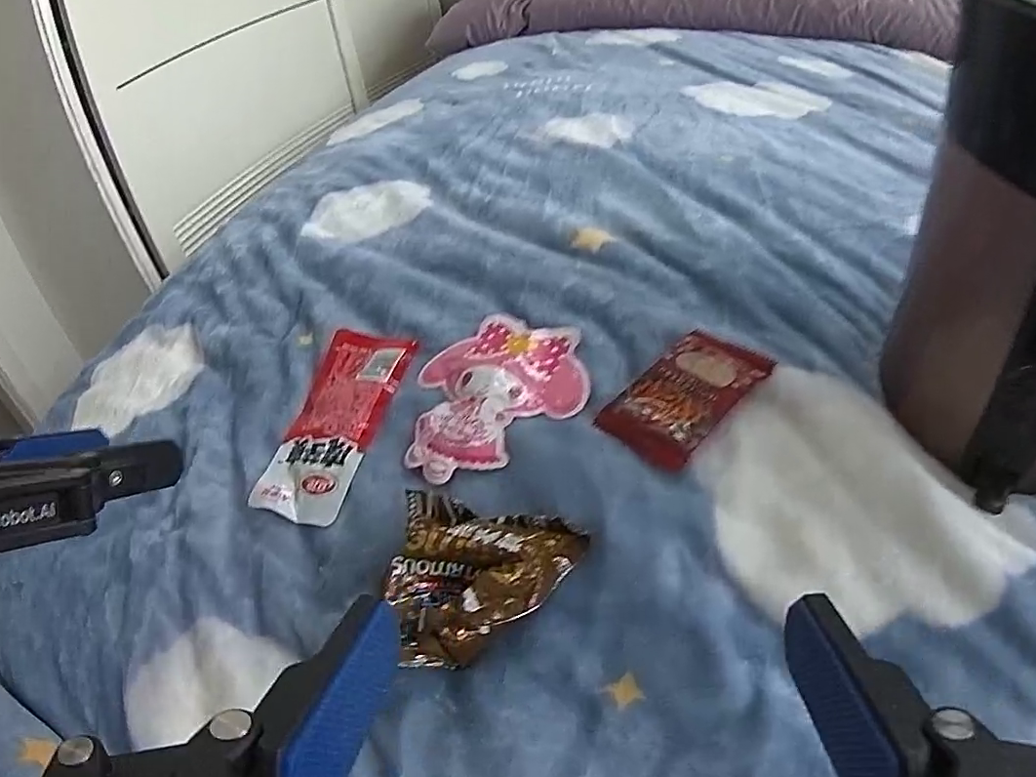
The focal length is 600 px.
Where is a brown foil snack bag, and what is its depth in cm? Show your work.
Location: (465, 573)
Edges: (387, 573), (540, 605)
Size in the image = sqrt((540 - 387)^2 + (605 - 573)^2) = 156 px
Actual size: about 6.5 cm
Depth = focal length * actual size / size in the image = 600 * 6.5 / 156 = 25.0 cm
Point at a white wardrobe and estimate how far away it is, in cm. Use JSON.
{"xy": [221, 66], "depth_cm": 83.6}
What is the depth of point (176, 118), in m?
0.78
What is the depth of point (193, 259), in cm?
57.7
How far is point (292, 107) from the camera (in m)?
1.05
